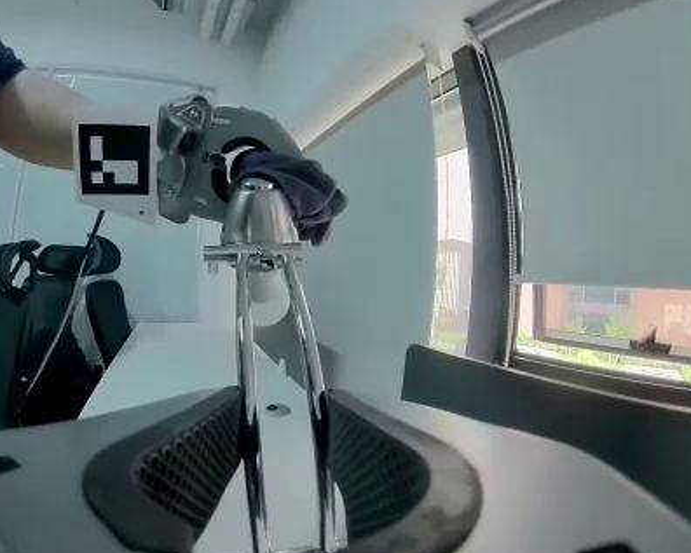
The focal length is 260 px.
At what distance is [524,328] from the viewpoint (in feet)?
1.977

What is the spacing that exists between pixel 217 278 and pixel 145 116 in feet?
5.129

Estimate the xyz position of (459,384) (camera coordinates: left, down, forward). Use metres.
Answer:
(-0.162, 0.149, 0.352)

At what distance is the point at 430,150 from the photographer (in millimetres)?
645

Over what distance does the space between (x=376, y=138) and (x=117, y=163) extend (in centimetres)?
81.7

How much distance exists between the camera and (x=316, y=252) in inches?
42.17

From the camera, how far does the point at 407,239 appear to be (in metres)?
0.701

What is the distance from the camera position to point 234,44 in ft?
4.906

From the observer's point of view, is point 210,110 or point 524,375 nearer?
point 210,110

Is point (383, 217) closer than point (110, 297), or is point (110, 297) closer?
point (383, 217)

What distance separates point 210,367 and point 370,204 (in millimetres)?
784

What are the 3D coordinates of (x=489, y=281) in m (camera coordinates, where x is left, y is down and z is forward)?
(-0.347, 0.014, 0.618)

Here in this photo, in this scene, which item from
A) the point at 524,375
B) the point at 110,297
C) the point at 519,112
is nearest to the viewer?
the point at 524,375

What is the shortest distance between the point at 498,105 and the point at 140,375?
4.188ft

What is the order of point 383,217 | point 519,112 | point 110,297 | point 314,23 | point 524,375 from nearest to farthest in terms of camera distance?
point 524,375
point 519,112
point 383,217
point 314,23
point 110,297

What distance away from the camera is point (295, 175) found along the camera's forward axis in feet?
0.602

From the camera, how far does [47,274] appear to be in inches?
26.96

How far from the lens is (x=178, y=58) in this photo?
1278 mm

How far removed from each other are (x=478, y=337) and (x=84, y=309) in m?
1.467

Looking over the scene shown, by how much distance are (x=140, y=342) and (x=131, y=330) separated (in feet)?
1.139

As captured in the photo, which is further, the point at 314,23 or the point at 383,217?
the point at 314,23

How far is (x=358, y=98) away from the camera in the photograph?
871mm

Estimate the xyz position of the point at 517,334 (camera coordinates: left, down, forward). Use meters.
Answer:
(-0.411, 0.136, 0.589)
